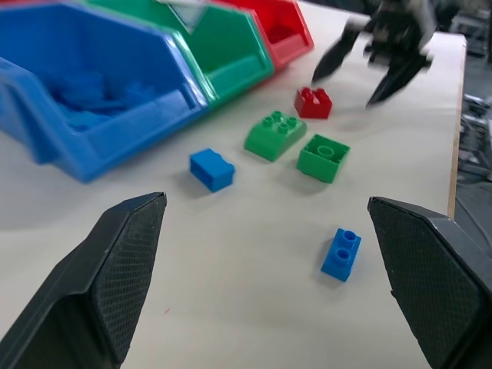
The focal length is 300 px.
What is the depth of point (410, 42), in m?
0.306
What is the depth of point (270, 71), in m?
0.335
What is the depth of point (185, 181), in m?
0.225
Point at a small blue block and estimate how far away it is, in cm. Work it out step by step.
Position in the image: (214, 172)
Edge pixels: (195, 153), (229, 184)
Size in pixels = sqrt((229 - 195)**2 + (184 - 153)**2) = 46 px
Actual size ~ 3.6 cm
Distance = focal length * actual size / size in pixels = 300 * 3.6 / 46 = 23.5 cm
